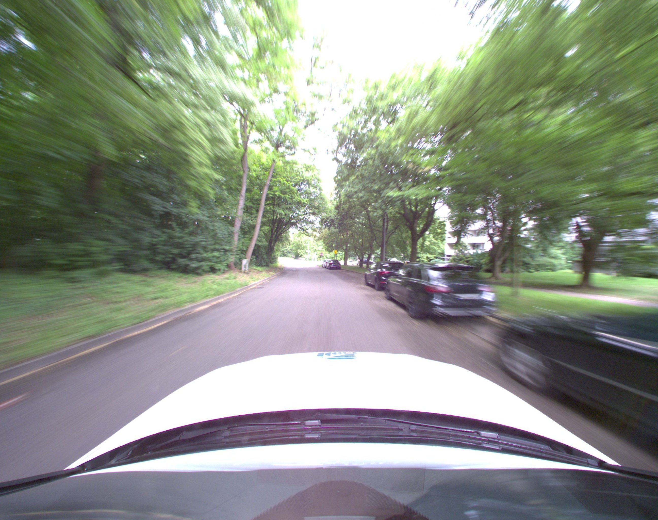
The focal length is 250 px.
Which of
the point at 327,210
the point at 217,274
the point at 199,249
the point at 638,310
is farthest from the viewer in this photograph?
the point at 327,210

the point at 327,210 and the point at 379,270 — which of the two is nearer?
the point at 379,270

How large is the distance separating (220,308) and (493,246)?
21.0 m

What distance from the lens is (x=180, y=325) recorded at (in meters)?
5.96

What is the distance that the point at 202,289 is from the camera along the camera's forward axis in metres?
9.59

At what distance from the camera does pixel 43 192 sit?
722 centimetres

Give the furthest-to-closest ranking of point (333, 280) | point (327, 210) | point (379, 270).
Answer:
point (327, 210) → point (333, 280) → point (379, 270)

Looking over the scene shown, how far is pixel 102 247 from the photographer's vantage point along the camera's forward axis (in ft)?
25.3

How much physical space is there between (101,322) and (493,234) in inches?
924

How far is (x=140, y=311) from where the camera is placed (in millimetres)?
6354

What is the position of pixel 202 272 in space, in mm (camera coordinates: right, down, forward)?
(-7436, 752, 14015)

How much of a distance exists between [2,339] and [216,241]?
12.0 m

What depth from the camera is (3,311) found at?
15.0 ft

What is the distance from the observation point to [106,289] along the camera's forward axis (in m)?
7.15

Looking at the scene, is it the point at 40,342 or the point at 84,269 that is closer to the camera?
the point at 40,342

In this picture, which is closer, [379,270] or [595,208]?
[595,208]

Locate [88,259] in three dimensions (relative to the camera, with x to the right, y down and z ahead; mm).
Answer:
(-7336, 23, 7356)

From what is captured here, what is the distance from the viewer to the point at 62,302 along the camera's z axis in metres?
5.65

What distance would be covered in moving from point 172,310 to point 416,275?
7.10 metres

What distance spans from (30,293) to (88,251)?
7.21ft

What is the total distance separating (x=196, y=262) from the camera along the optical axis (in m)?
13.3

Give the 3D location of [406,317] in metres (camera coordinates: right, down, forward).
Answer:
(1.92, 1.55, 6.53)

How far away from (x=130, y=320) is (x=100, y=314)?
660 mm
